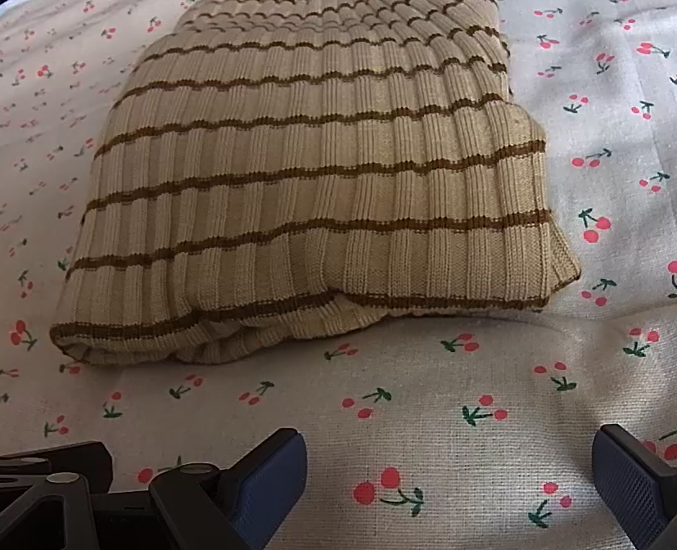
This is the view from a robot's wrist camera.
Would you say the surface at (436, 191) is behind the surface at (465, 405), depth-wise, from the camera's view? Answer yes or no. Yes.
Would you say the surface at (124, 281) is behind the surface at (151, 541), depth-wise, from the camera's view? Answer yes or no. Yes.
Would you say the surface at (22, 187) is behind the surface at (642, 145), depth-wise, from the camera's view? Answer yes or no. Yes.
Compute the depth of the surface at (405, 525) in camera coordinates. 0.151 m.
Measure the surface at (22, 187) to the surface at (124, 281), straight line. 0.203 m.
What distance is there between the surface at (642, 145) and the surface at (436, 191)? 0.116 m.
